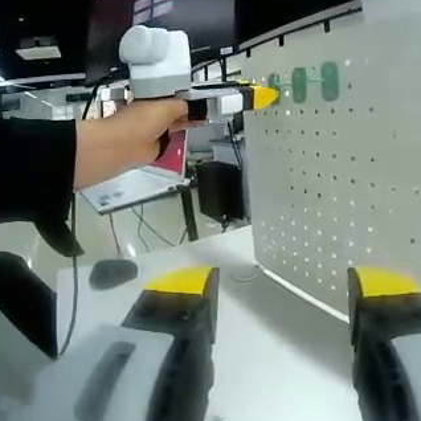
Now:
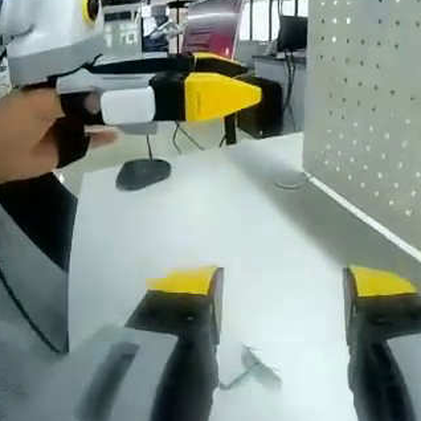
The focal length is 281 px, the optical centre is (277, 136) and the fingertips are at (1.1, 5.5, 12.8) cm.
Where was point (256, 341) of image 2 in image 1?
[224, 411]
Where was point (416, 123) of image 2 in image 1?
[360, 204]
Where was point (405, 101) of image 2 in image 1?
[347, 185]
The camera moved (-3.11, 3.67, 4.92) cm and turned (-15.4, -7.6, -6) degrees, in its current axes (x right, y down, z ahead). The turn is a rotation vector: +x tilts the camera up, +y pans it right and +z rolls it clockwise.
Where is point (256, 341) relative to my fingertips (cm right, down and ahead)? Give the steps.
Match in image 1: (224, 411)
Lens distortion: too large to triangulate
Estimated depth: about 19.2 cm
Right of the camera: about -1.8 cm
Down from the camera: about 17.4 cm
Offset = (right, down, depth) - fingertips = (-1.8, 17.4, 19.2) - (1.1, 5.5, 12.8) = (-2.9, 11.9, 6.4) cm
Between the fingers? no
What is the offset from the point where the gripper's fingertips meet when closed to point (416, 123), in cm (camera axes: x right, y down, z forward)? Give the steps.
Match in image 1: (360, 204)
Lens distortion: too large to triangulate
Estimated depth: about 26.4 cm
Right of the camera: about 14.3 cm
Down from the camera: about -1.4 cm
Offset = (right, down, depth) - fingertips = (14.3, -1.4, 26.4) - (1.1, 5.5, 12.8) = (13.2, -6.9, 13.6) cm
Between the fingers? no
